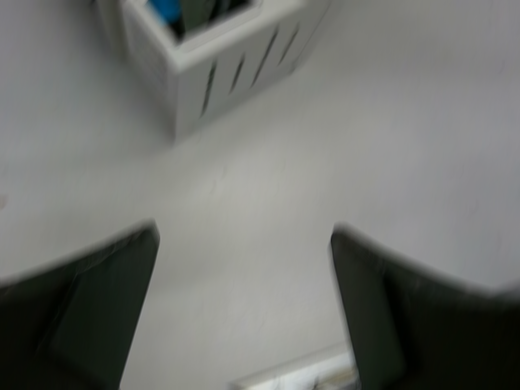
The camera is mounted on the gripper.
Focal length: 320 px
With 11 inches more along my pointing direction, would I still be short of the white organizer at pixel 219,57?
no

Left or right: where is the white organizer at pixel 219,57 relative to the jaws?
left

